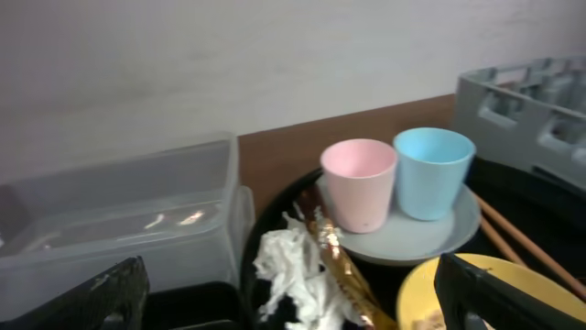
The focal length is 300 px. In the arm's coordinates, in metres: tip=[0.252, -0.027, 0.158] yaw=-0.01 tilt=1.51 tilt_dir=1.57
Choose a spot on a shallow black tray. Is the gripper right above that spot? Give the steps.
Shallow black tray: at (544, 209)
Going straight down, the gripper lands: below the picture
Error right in the picture: about 0.260 m
Error up in the picture: about 0.197 m
Picture right, in the arm's axes = (cos(yaw), sin(yaw)) = (cos(-0.01), sin(-0.01)) = (1.000, -0.010)
Picture up, in the arm's axes = (-sin(yaw), cos(yaw)) = (0.010, 1.000)
Move = error right * picture right + error up * picture up = 0.260 * (1.000, -0.010) + 0.197 * (0.010, 1.000) = (0.262, 0.194) m
New position = tip + move = (0.252, -0.027) + (0.262, 0.194) = (0.514, 0.167) m
Length of the move = sqrt(0.262^2 + 0.194^2) = 0.326 m
Lined up (within 0.02 m)? 0.326 >= 0.02, so no
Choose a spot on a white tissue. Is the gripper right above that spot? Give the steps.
White tissue: at (287, 261)
Going straight down, the gripper lands: below the picture
Error right in the picture: about -0.023 m
Error up in the picture: about 0.126 m
Picture right, in the arm's axes = (cos(yaw), sin(yaw)) = (cos(-0.01), sin(-0.01)) = (1.000, -0.010)
Picture up, in the arm's axes = (-sin(yaw), cos(yaw)) = (0.010, 1.000)
Move = error right * picture right + error up * picture up = -0.023 * (1.000, -0.010) + 0.126 * (0.010, 1.000) = (-0.022, 0.126) m
New position = tip + move = (0.252, -0.027) + (-0.022, 0.126) = (0.230, 0.099) m
Length of the move = sqrt((-0.022)^2 + 0.126^2) = 0.128 m
Lined up (within 0.02 m)? 0.128 >= 0.02, so no
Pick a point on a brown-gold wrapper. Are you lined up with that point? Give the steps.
Brown-gold wrapper: at (354, 287)
Going straight down, the gripper lands: below the picture
Error right in the picture: about 0.032 m
Error up in the picture: about 0.095 m
Picture right, in the arm's axes = (cos(yaw), sin(yaw)) = (cos(-0.01), sin(-0.01)) = (1.000, -0.010)
Picture up, in the arm's axes = (-sin(yaw), cos(yaw)) = (0.010, 1.000)
Move = error right * picture right + error up * picture up = 0.032 * (1.000, -0.010) + 0.095 * (0.010, 1.000) = (0.033, 0.095) m
New position = tip + move = (0.252, -0.027) + (0.033, 0.095) = (0.285, 0.068) m
Length of the move = sqrt(0.033^2 + 0.095^2) = 0.101 m
Lined up (within 0.02 m)? 0.101 >= 0.02, so no
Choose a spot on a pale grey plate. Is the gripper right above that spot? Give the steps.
Pale grey plate: at (409, 239)
Going straight down, the gripper lands: below the picture
Error right in the picture: about 0.102 m
Error up in the picture: about 0.169 m
Picture right, in the arm's axes = (cos(yaw), sin(yaw)) = (cos(-0.01), sin(-0.01)) = (1.000, -0.010)
Picture up, in the arm's axes = (-sin(yaw), cos(yaw)) = (0.010, 1.000)
Move = error right * picture right + error up * picture up = 0.102 * (1.000, -0.010) + 0.169 * (0.010, 1.000) = (0.104, 0.168) m
New position = tip + move = (0.252, -0.027) + (0.104, 0.168) = (0.356, 0.141) m
Length of the move = sqrt(0.104^2 + 0.168^2) = 0.198 m
Lined up (within 0.02 m)? 0.198 >= 0.02, so no
